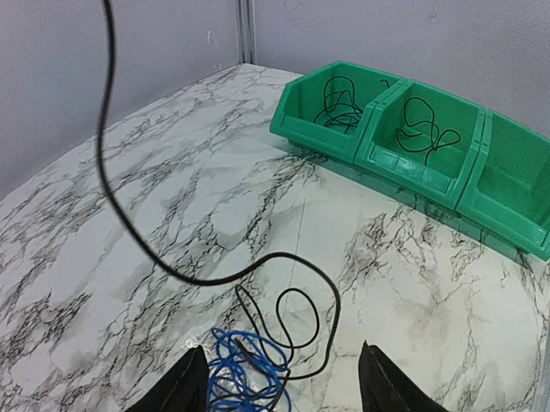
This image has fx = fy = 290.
Query: How far into the scene is the green bin at x=504, y=197, counting from the camera? Report lengths in metres. Round it.
Result: 0.30 meters
Query: Right or left: which way to slide the gripper toward the green bin at x=504, y=197?
Result: Right
